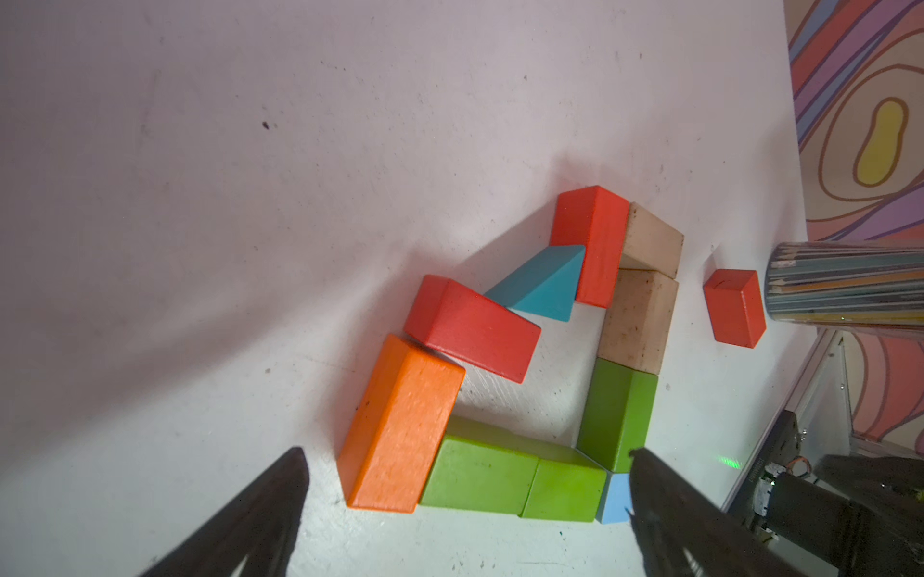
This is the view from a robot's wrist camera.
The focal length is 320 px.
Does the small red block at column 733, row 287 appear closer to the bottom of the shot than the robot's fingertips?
no
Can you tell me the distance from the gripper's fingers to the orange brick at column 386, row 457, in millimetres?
46
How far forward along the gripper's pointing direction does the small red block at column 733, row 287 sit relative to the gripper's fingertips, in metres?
0.181
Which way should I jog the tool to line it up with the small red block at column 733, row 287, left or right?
right
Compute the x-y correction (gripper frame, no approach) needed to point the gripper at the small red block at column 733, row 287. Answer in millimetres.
229 to the right, then 39 down
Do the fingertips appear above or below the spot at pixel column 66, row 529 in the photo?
above
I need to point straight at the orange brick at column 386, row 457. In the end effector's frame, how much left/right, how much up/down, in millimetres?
30 to the left, then 27 down
